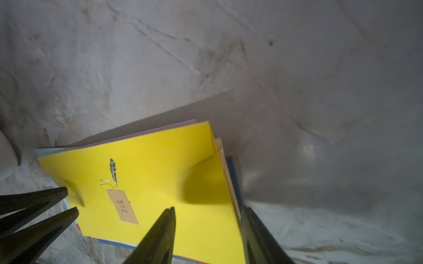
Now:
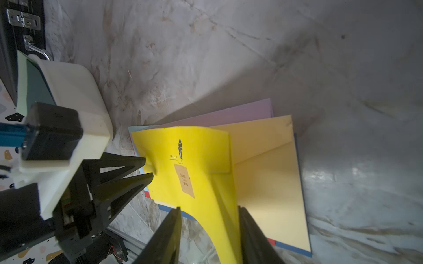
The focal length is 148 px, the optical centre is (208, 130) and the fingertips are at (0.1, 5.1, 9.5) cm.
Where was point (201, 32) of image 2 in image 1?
[100, 23]
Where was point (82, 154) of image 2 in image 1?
out of view
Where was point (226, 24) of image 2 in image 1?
[131, 15]
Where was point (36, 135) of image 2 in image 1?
out of view
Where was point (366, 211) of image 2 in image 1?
[305, 232]
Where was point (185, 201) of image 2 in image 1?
[127, 230]
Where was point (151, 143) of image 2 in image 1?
[69, 170]
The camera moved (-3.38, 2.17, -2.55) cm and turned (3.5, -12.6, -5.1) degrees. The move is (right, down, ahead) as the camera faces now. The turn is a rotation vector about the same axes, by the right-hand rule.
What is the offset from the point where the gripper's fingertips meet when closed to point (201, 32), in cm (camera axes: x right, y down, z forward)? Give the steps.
Same point in image 1: (100, 23)
Lens distortion: small
With the camera's turn undone = (100, 23) rotated by (-3.5, 12.6, 5.1) degrees = (154, 41)
Disparity in x = 154 - 201 = -47 px
Pixels from centre = 154 - 208 = -54 px
Depth = (focal length * move right - pixels from centre * move ahead) / disparity = (148 * (-3.38) - (-54) * (-2.55)) / (-47) = (-500.24 - 137.7) / (-47) = -637.94 / (-47) = 13.6 cm
Right of the camera: about -0.7 cm
Down from the camera: about -8.4 cm
Offset = (right, down, depth) - fingertips = (-0.7, -8.4, 13.6) - (0.1, 5.1, 9.5) = (-0.8, -13.5, 4.1) cm
Would the fingertips close on that exact spot? no
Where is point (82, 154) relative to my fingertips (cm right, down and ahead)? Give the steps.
Same point in image 1: out of view, so can't triangulate
Depth: about 11.6 cm
Right of the camera: about -9.9 cm
Down from the camera: about 1.7 cm
Offset = (right, down, depth) - fingertips = (-9.9, 1.7, 11.6) - (0.1, 5.1, 9.5) = (-10.0, -3.4, 2.1) cm
Would the fingertips close on that exact spot? no
